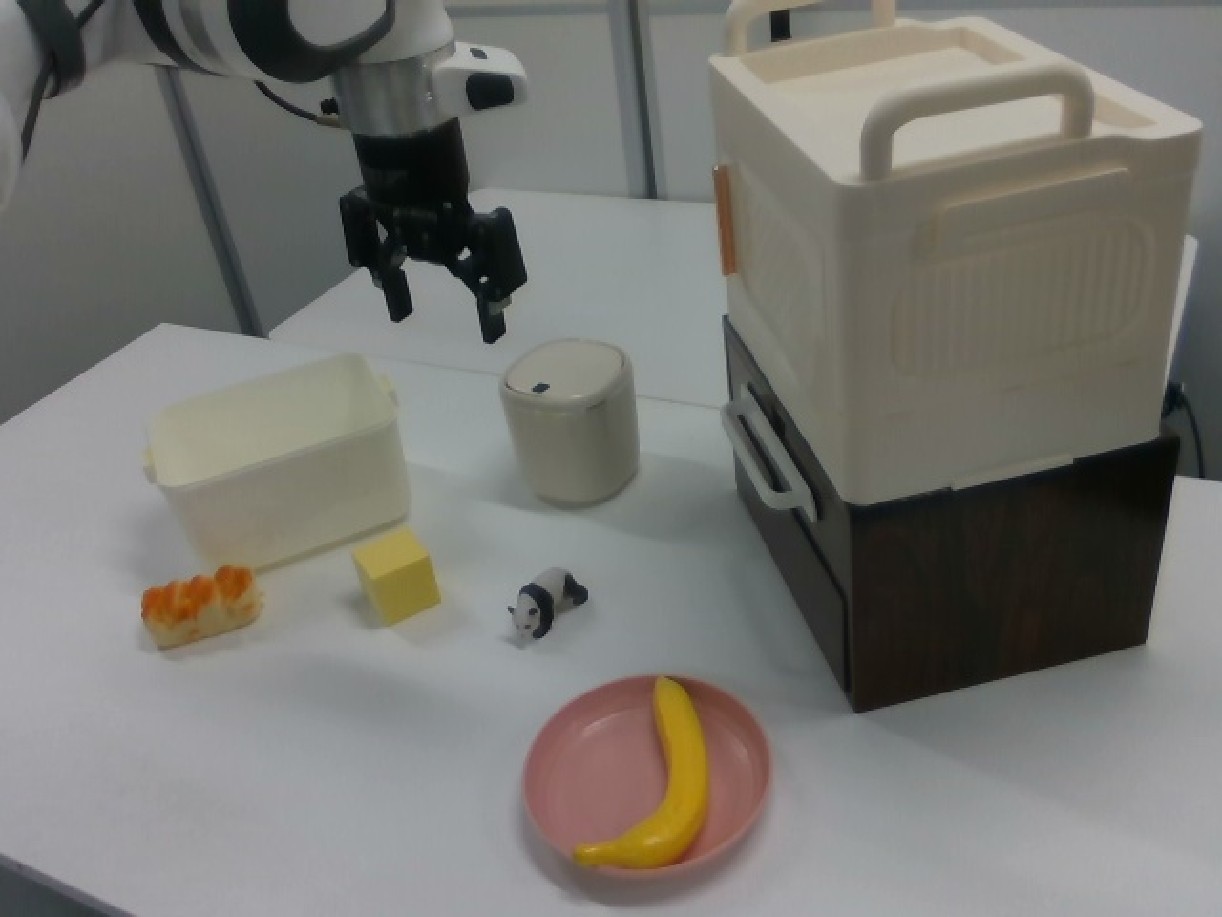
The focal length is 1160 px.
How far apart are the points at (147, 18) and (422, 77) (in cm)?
16.7
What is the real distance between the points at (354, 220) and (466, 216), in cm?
10.3
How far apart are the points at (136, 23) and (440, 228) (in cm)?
23.2
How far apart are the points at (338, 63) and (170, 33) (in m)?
0.099
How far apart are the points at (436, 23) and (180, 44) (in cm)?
16.0
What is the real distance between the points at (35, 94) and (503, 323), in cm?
34.2
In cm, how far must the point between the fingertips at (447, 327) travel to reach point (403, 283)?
5.2
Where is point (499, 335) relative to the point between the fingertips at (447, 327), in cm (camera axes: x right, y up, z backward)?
4.3, -0.9, 3.3
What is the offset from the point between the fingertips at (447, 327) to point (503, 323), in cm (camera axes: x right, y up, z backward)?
4.6, -0.1, 3.0
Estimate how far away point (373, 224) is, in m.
0.891
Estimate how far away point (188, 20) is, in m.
0.672
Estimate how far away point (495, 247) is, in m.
0.817
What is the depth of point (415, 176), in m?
0.795
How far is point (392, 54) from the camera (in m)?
0.741
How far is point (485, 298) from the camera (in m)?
0.848
